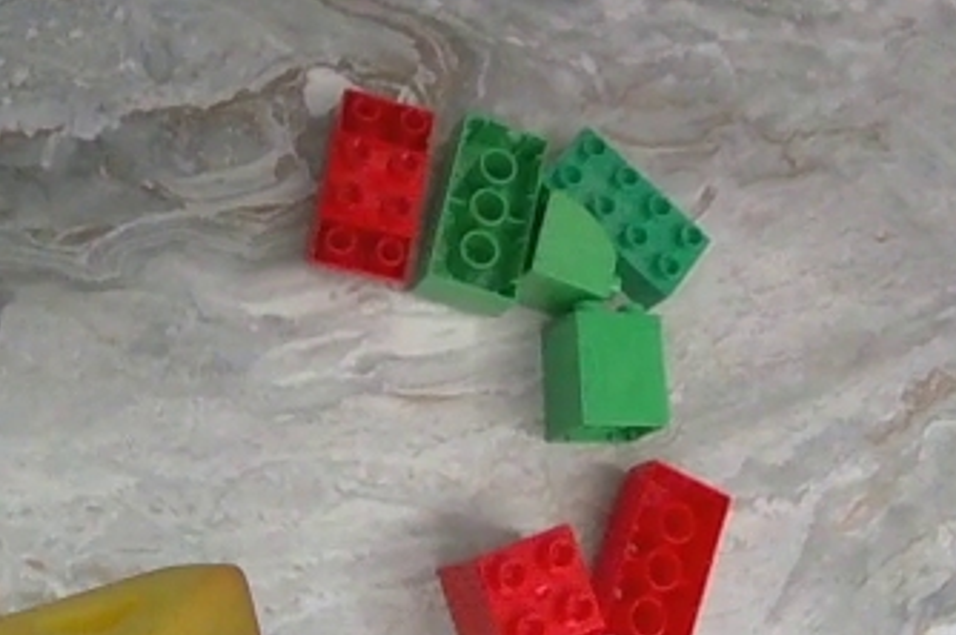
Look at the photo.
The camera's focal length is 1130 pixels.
[request] If you flipped this picture across its horizontal axis, on which side of the green bricks would the red brick located at (376, 187) be: right or left?
a. left b. right
[reply] a
[request] Wedging a spacer between the red brick located at (376, 187) and the green bricks, should it be placed just left or right of the green bricks in the image?
a. left b. right
[reply] a
